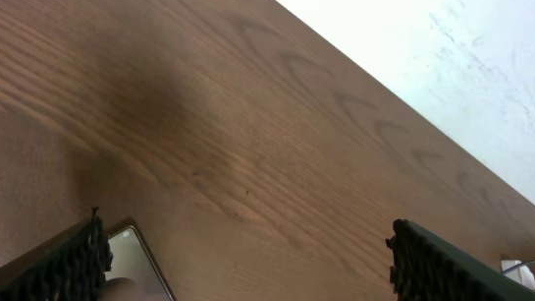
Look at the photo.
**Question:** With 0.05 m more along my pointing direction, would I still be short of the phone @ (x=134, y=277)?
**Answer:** yes

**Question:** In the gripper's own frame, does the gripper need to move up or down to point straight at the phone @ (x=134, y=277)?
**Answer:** down

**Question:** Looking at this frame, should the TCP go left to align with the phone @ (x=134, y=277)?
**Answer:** yes

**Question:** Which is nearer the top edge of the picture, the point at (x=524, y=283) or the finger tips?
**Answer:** the finger tips

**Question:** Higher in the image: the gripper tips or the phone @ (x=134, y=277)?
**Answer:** the gripper tips

